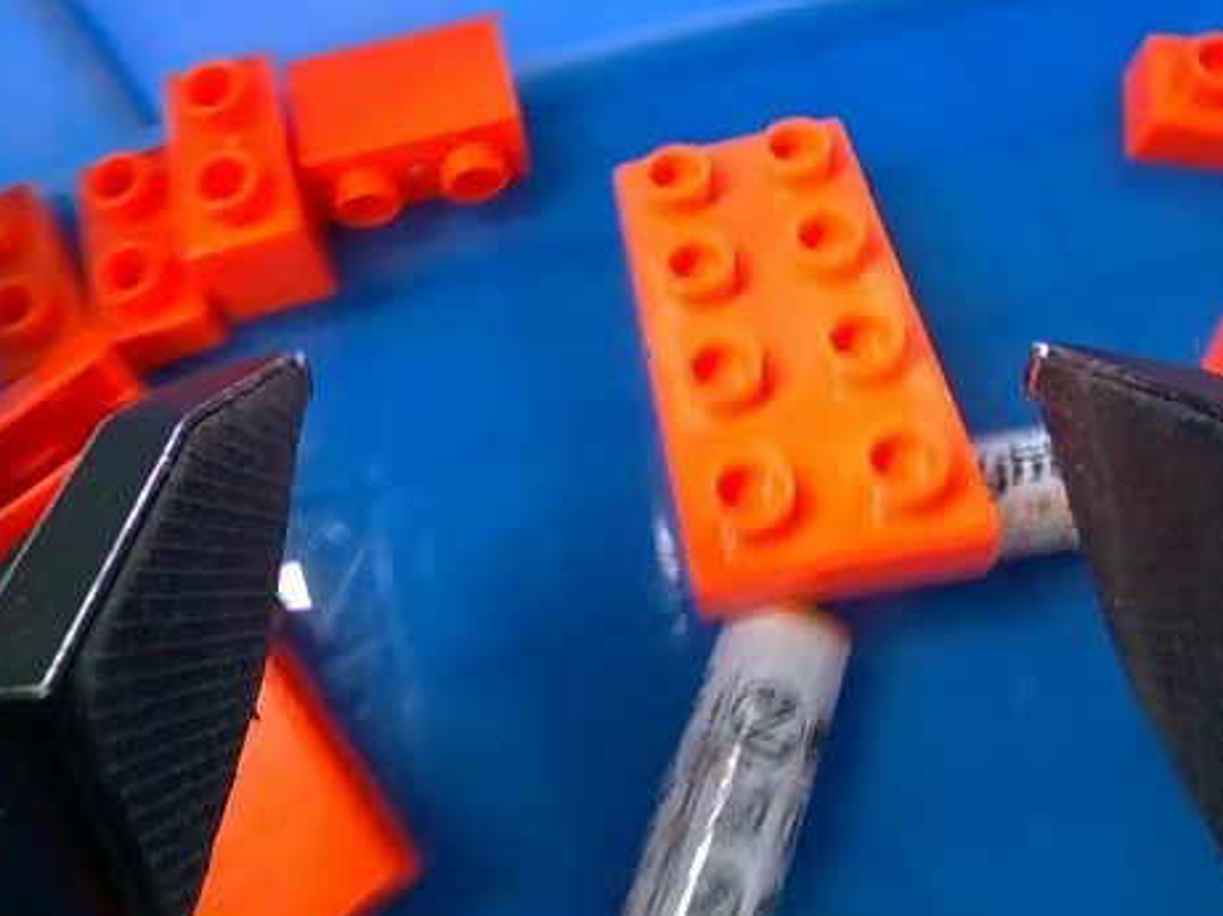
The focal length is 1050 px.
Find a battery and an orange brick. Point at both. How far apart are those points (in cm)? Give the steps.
Battery: pixel (746, 789), depth ≈ 11.1 cm
Orange brick: pixel (799, 359), depth ≈ 12.9 cm
Difference in the image plane ≈ 4.7 cm
Depth difference = 12.9 - 11.1 = 1.8 cm
Straight-line distance = √(difference in the image plane² + depth difference²) = √(4.7² + 1.8²) = 5.0 cm
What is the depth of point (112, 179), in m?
0.162
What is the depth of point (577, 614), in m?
0.137
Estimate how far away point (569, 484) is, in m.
0.145
